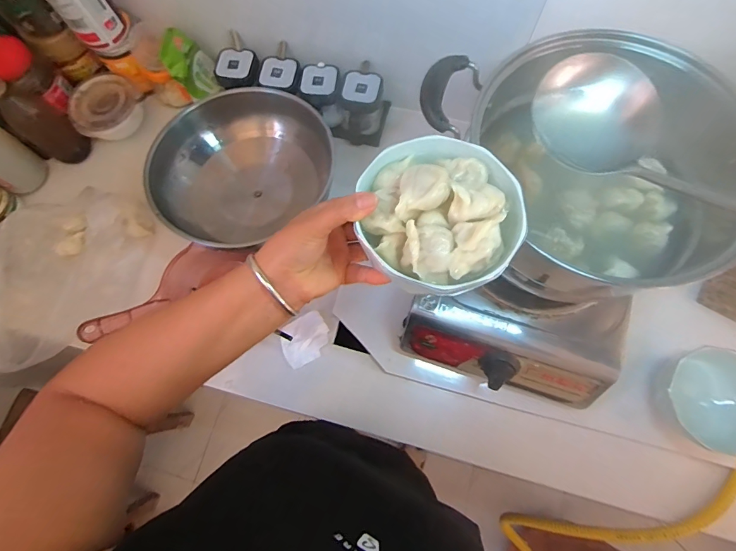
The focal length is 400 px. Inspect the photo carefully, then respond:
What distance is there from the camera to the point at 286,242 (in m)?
0.332

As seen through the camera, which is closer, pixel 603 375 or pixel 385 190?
pixel 385 190

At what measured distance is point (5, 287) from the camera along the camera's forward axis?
1.934ft

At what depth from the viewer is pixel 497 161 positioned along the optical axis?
0.339 m

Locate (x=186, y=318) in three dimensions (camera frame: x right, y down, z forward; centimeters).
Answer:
(-15.2, 3.6, 33.6)

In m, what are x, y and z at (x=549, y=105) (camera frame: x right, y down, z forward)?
(0.140, -0.131, 0.308)

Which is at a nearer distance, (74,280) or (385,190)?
(385,190)

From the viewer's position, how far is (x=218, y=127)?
0.647 m

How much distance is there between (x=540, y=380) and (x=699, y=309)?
0.317 m

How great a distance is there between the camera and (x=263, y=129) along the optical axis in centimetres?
64.4

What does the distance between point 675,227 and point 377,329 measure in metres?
0.429

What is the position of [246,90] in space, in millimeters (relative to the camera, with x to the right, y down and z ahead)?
(-189, -289, 624)

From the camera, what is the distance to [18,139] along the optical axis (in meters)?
0.712

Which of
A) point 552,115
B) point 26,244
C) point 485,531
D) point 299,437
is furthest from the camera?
point 485,531

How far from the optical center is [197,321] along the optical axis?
337mm

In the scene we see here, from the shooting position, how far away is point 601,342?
0.548 meters

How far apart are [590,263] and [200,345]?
1.417 feet

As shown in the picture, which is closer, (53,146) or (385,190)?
(385,190)

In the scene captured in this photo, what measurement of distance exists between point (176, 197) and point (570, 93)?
1.807 feet

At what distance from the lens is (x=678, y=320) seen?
2.118 ft

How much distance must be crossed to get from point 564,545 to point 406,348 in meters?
0.808

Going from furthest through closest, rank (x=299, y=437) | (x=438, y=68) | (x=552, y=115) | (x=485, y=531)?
(x=485, y=531)
(x=299, y=437)
(x=438, y=68)
(x=552, y=115)

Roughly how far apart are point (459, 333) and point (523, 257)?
0.444 feet
